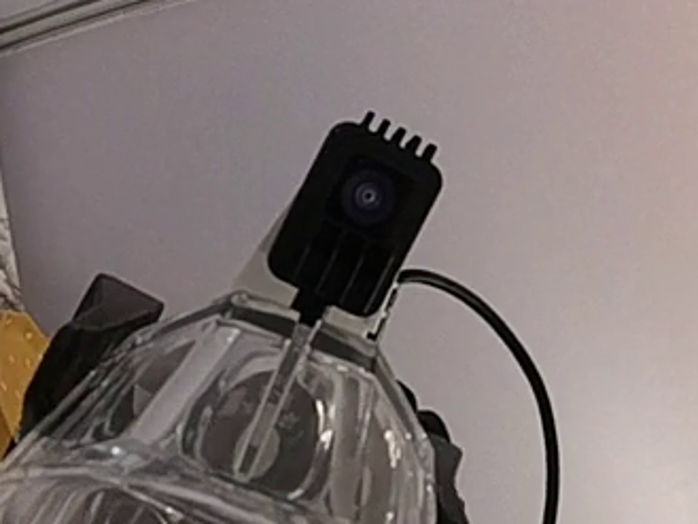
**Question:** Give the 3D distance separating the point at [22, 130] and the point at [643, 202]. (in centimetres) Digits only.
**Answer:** 73.7

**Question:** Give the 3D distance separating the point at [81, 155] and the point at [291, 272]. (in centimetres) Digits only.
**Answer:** 65.8

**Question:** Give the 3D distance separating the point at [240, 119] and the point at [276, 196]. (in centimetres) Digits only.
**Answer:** 9.7

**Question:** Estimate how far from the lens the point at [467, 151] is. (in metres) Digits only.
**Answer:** 0.788

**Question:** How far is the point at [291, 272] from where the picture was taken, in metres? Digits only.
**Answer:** 0.202

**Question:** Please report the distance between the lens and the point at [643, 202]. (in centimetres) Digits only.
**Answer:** 79.0

